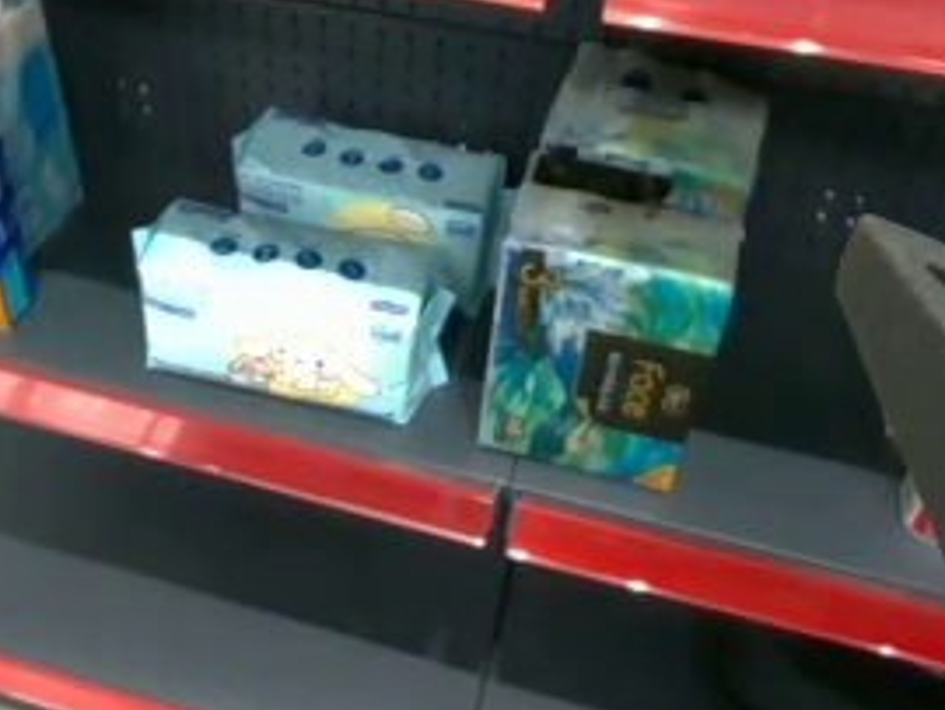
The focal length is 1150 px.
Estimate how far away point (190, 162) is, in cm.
98.5
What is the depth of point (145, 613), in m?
1.099
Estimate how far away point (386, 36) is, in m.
0.854
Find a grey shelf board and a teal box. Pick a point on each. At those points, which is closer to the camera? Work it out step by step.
Grey shelf board: at (796, 508), depth ~ 75.6 cm
Teal box: at (617, 285), depth ~ 65.8 cm
Compare the depths: 65.8 < 75.6
Answer: teal box
